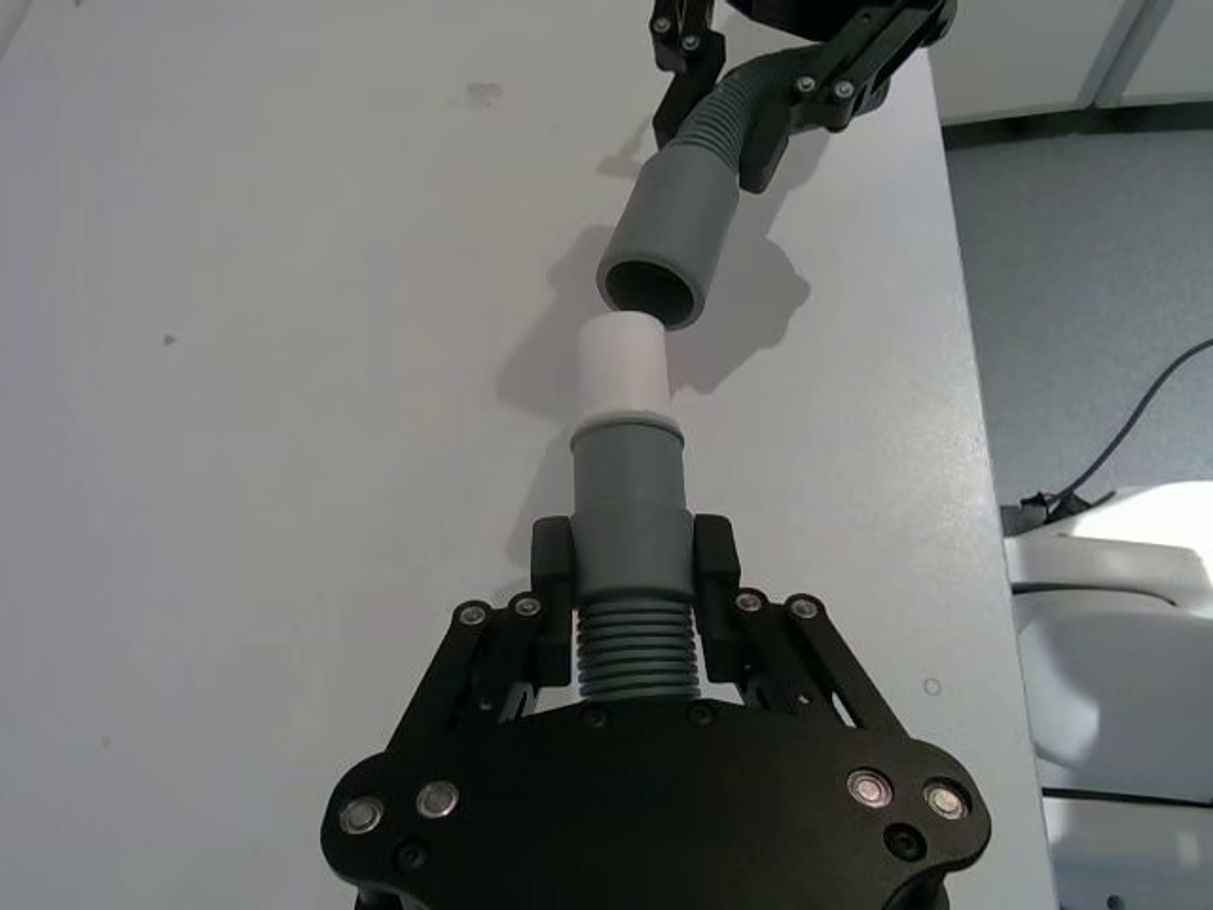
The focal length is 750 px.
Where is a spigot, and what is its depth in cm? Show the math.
Location: (620, 370)
Edge pixels: (579, 371), (666, 369)
Size in the image = sqrt((666 - 579)^2 + (371 - 369)^2) = 87 px
Real size: about 1.9 cm
Depth = focal length * real size / size in the image = 750 * 1.9 / 87 = 16.4 cm
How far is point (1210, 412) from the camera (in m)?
0.978
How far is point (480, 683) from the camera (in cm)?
12.8
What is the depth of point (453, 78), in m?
0.384
